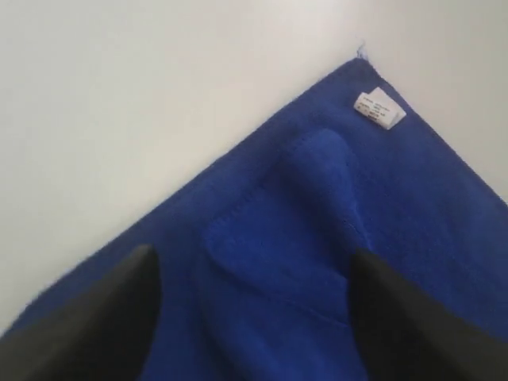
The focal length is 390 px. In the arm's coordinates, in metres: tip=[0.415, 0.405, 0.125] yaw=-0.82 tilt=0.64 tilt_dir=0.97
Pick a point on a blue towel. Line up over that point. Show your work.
Blue towel: at (256, 240)
Spot straight below the gripper: (277, 279)
Offset right in the image ≈ -0.012 m
Offset up in the image ≈ 0.022 m
Image right, in the arm's axes = (cos(yaw), sin(yaw)) = (cos(-0.82), sin(-0.82)) = (0.682, -0.731)
Image up, in the arm's axes = (-sin(yaw), cos(yaw)) = (0.731, 0.682)
Move = offset right * image right + offset up * image up = -0.012 * (0.682, -0.731) + 0.022 * (0.731, 0.682) = (0.008, 0.024) m
Target = tip + move = (0.415, 0.405) + (0.008, 0.024) = (0.423, 0.429) m
Length of the move = sqrt(0.008^2 + 0.024^2) = 0.025 m
Lined up to begin with (within 0.02 m)? 0.025 >= 0.02, so no
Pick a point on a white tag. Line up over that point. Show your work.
White tag: at (382, 113)
Spot straight below the gripper: (277, 279)
Offset right in the image ≈ 0.066 m
Offset up in the image ≈ 0.103 m
Image right, in the arm's axes = (cos(yaw), sin(yaw)) = (cos(-0.82), sin(-0.82)) = (0.682, -0.731)
Image up, in the arm's axes = (-sin(yaw), cos(yaw)) = (0.731, 0.682)
Move = offset right * image right + offset up * image up = 0.066 * (0.682, -0.731) + 0.103 * (0.731, 0.682) = (0.120, 0.022) m
Target = tip + move = (0.415, 0.405) + (0.120, 0.022) = (0.535, 0.427) m
Length of the move = sqrt(0.120^2 + 0.022^2) = 0.122 m
Lined up to begin with (within 0.02 m)? 0.122 >= 0.02, so no
